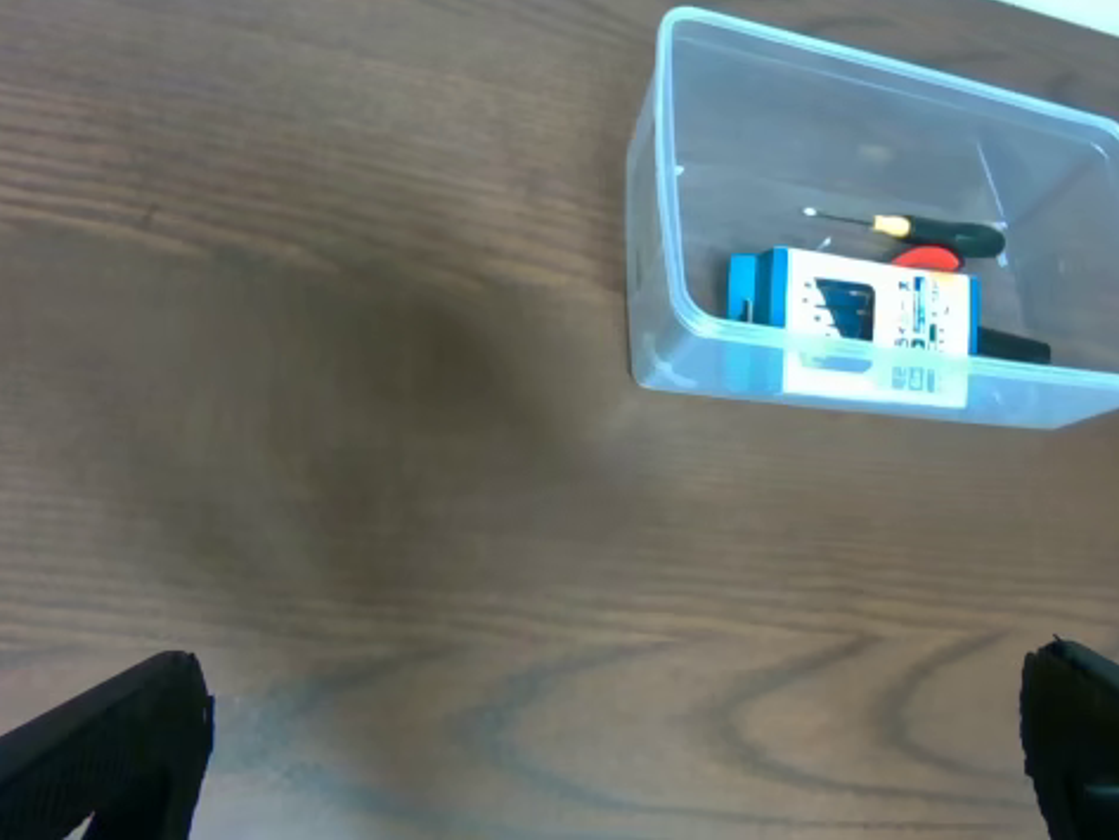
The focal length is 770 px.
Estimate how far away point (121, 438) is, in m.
0.327
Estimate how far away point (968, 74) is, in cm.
60.7
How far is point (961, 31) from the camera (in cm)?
63.0
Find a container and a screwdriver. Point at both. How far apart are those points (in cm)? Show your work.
Container: pixel (791, 121), depth ≈ 46.2 cm
Screwdriver: pixel (971, 237), depth ≈ 50.5 cm
Difference in the image plane ≈ 14.0 cm
Depth difference = 50.5 − 46.2 = 4.3 cm
Straight-line distance = √(difference in the image plane² + depth difference²) = √(14.0² + 4.3²) = 14.6 cm
